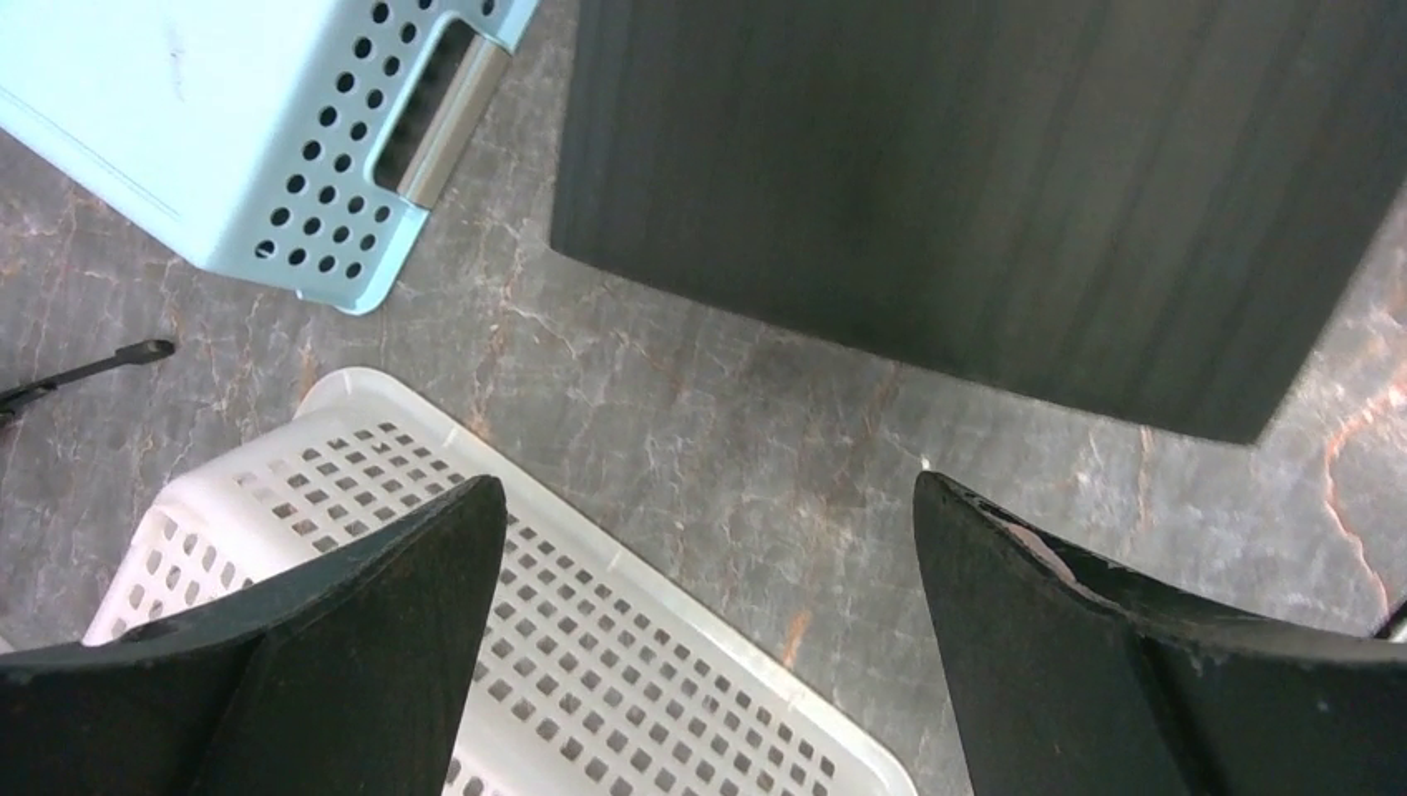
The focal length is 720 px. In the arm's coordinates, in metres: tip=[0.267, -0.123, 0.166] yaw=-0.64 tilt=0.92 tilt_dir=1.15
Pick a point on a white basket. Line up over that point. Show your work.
White basket: pixel (628, 700)
Going straight down, the gripper lands at: (810, 445)
Offset right in the picture ~ -0.059 m
Offset up in the picture ~ -0.091 m
Picture right, in the arm's axes = (cos(yaw), sin(yaw)) = (cos(-0.64), sin(-0.64)) = (0.802, -0.597)
Picture up, in the arm's axes = (-sin(yaw), cos(yaw)) = (0.597, 0.802)
Move = offset right * picture right + offset up * picture up = -0.059 * (0.802, -0.597) + (-0.091) * (0.597, 0.802) = (-0.102, -0.038) m
New position = tip + move = (0.267, -0.123) + (-0.102, -0.038) = (0.165, -0.161) m
Distance to move = sqrt((-0.102)**2 + (-0.038)**2) = 0.109 m
Lined up to begin with (within 0.02 m)? 0.109 >= 0.02, so no
